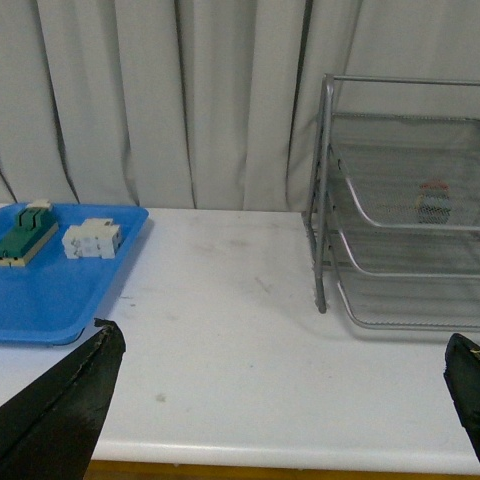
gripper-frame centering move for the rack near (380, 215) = 12.6cm to the right / 9.8cm down
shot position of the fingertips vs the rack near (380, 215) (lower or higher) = lower
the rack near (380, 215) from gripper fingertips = 31.5cm
